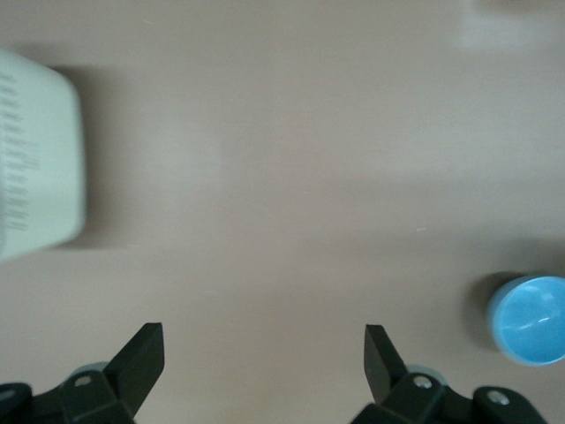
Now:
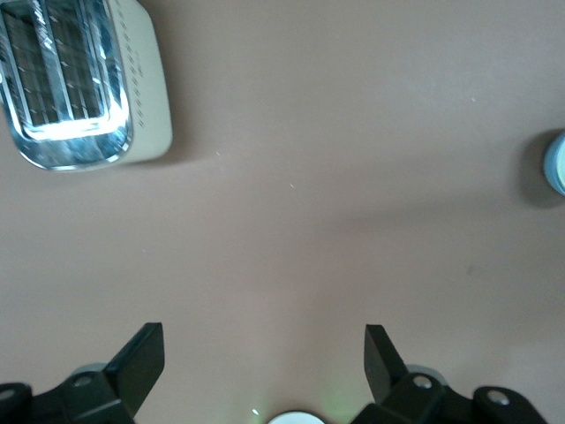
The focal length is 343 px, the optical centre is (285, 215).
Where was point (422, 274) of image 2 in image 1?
[347, 405]
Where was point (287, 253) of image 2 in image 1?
[199, 361]
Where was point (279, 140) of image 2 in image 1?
[204, 240]
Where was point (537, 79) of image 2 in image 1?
[490, 217]
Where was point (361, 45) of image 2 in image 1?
[305, 154]
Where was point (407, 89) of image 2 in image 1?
[350, 207]
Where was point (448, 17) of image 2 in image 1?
[401, 139]
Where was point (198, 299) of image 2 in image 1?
hidden
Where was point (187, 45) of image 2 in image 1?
[116, 126]
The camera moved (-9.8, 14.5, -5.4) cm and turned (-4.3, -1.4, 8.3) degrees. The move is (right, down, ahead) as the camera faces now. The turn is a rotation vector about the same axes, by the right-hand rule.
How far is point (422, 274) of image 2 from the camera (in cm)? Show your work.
Match in image 1: (347, 405)
Lens distortion: small
Without the rotation = (347, 405) rotated by (4.3, 1.4, -8.3) degrees = (377, 363)
Disparity in y = 363 - 274 = 89 px
Pixels from centre = 363 - 215 = 148 px
Depth = (focal length * move down - pixels from centre * move ahead) / disparity = (343 * 14.5 - 148 * (-5.4)) / 89 = (4973.5 - (-799.2)) / 89 = 5772.7 / 89 = 64.9 cm
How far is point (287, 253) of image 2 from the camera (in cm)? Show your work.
Match in image 1: (199, 361)
Lens distortion: small
Without the rotation = (199, 361) rotated by (4.3, 1.4, -8.3) degrees = (230, 341)
Disparity in y = 341 - 253 = 88 px
Pixels from centre = 341 - 215 = 126 px
Depth = (focal length * move down - pixels from centre * move ahead) / disparity = (343 * 14.5 - 126 * (-5.4)) / 88 = (4973.5 - (-680.4)) / 88 = 5653.9 / 88 = 64.2 cm
